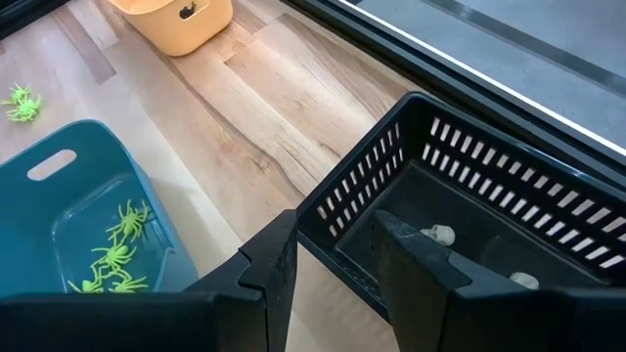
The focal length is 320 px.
To reach the orange bin seen at (179, 23) in this image, which way should the lime green spider seen at (131, 225) go vertically?
up
Which side of the frame should the lime green spider seen at (131, 225) be slid toward to align with the gripper?
right
Is the orange bin seen at (179, 23) currently to the left of your hand? (yes/no)
Yes
